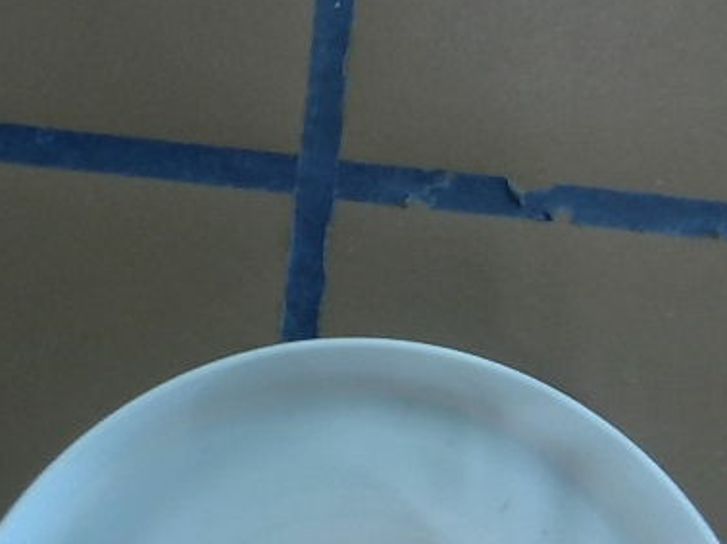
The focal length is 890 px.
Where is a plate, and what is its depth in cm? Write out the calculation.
Pixel: (285, 475)
Edges: (6, 518), (701, 518)
Size in pixels = 701 - 6 = 695 px
Physical size: about 15.4 cm
Depth = focal length * physical size / size in pixels = 890 * 15.4 / 695 = 19.7 cm
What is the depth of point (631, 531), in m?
0.20
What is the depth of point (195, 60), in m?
0.22
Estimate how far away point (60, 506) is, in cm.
20.1
